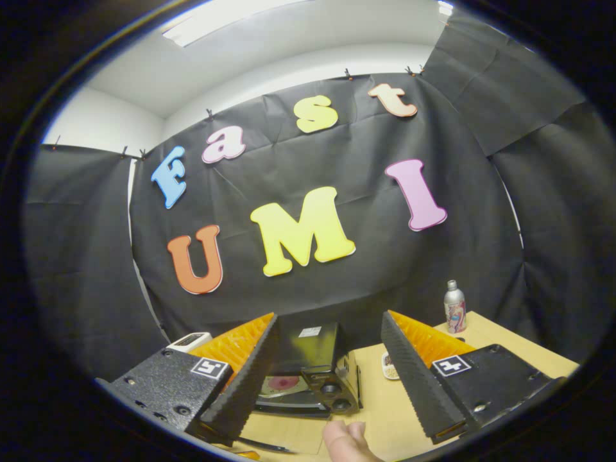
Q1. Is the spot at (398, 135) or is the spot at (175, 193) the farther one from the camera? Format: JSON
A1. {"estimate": "spot at (175, 193)"}

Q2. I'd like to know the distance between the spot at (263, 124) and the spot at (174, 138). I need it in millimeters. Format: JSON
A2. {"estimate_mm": 581}

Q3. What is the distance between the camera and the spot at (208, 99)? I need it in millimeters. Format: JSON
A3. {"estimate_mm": 977}

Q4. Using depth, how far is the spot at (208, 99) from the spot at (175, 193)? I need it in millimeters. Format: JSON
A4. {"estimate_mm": 795}

